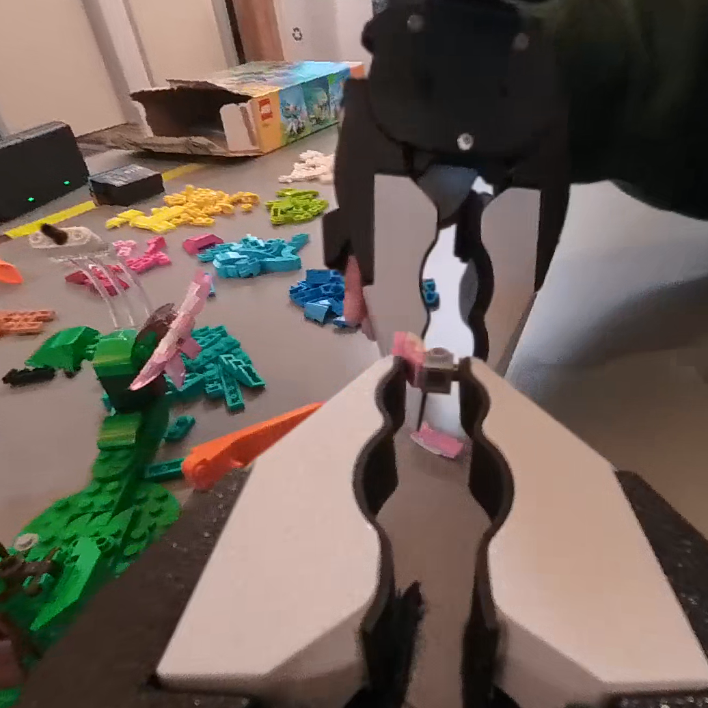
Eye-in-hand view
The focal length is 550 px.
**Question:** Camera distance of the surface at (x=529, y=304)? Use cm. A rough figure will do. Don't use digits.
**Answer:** twenty-three centimetres

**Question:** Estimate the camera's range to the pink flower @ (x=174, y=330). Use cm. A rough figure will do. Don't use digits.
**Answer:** twenty-five centimetres

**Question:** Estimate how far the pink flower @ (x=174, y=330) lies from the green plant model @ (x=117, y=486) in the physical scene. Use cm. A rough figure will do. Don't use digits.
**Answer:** seven centimetres

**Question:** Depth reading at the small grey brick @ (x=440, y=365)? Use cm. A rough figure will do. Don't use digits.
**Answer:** fourteen centimetres

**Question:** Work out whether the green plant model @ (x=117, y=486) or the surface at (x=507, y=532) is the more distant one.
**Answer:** the green plant model @ (x=117, y=486)

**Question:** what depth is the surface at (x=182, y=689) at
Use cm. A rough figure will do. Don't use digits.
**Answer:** six centimetres

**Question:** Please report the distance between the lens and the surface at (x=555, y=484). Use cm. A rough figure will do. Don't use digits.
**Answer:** nine centimetres

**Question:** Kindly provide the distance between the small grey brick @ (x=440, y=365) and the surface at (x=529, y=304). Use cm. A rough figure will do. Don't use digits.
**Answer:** ten centimetres

